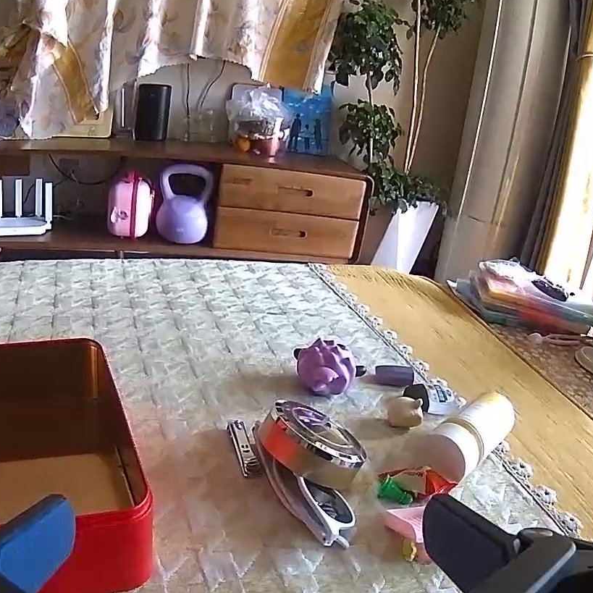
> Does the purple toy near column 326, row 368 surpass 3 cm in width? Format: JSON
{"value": true}
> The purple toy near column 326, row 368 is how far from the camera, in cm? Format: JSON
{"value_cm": 45.6}
